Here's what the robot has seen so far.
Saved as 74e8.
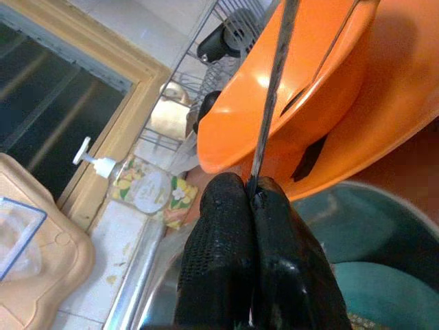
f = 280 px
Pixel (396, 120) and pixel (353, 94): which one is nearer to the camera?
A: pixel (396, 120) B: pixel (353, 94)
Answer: A
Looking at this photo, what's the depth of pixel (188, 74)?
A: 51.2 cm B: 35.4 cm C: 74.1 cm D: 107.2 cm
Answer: C
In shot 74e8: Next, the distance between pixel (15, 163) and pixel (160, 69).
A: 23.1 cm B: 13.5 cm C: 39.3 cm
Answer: C
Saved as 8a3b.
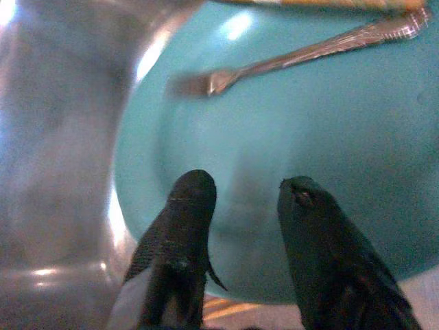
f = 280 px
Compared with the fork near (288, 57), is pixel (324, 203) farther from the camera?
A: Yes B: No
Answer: B
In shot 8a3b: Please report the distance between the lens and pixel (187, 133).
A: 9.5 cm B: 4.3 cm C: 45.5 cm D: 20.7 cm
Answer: D
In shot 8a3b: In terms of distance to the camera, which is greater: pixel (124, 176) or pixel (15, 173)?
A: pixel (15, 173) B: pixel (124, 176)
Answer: A
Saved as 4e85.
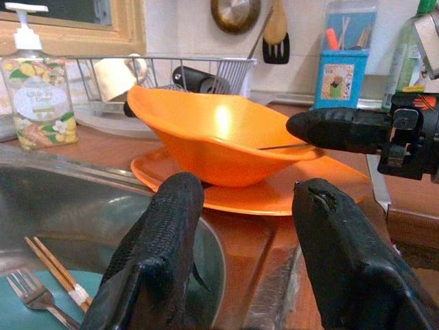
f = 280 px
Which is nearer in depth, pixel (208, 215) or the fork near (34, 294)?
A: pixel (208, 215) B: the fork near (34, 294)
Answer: A
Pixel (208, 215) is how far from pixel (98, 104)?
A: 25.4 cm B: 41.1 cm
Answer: B
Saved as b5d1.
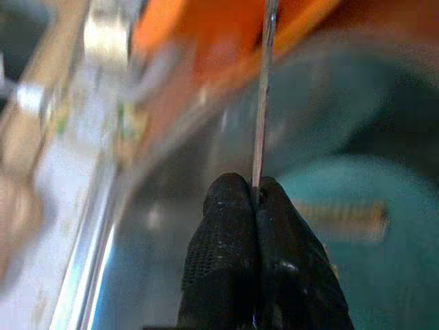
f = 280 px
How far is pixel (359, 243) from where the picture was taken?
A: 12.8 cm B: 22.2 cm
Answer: B
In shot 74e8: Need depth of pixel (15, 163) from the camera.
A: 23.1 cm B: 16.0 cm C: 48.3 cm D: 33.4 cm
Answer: C
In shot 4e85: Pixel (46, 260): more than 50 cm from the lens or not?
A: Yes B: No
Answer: B
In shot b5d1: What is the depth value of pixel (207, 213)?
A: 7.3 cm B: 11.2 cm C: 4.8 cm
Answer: A
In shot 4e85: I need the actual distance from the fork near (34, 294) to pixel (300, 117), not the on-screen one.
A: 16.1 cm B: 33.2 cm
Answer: B
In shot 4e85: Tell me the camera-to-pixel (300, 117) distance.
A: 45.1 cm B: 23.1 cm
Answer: B
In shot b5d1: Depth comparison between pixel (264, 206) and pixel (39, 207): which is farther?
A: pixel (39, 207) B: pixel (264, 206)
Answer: A
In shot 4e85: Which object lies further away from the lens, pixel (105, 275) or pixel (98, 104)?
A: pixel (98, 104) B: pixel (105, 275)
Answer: A
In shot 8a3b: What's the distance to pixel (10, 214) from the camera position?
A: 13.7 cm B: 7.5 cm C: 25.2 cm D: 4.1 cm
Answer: C
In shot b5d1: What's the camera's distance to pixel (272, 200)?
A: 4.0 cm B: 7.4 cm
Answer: B
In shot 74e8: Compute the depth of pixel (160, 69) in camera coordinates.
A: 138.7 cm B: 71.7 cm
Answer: B
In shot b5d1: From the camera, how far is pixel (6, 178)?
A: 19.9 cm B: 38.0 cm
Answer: B
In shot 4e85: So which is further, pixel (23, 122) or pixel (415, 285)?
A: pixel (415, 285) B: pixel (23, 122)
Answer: B
